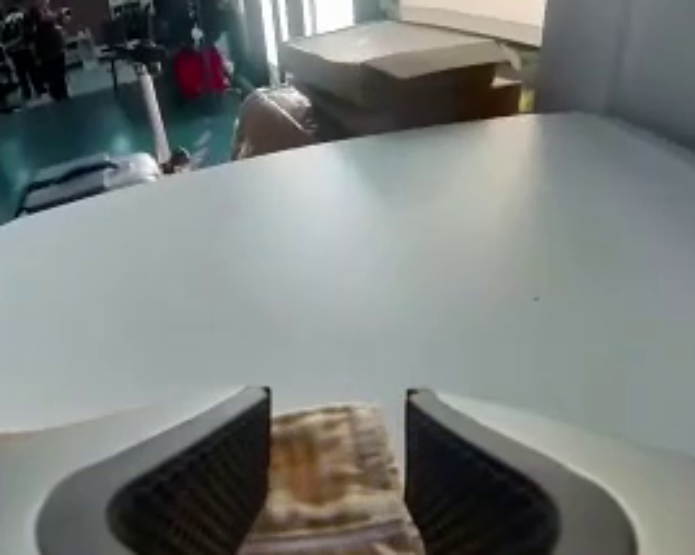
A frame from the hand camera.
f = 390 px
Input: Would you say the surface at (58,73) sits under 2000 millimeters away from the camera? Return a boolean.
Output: false
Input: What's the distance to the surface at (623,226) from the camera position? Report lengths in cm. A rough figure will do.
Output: 21 centimeters
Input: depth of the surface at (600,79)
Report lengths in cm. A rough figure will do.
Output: 35 centimeters
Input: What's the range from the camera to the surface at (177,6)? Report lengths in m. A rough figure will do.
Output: 2.25 meters
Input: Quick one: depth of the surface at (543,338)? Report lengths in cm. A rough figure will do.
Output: 16 centimeters
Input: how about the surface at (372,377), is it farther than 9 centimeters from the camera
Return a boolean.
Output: true
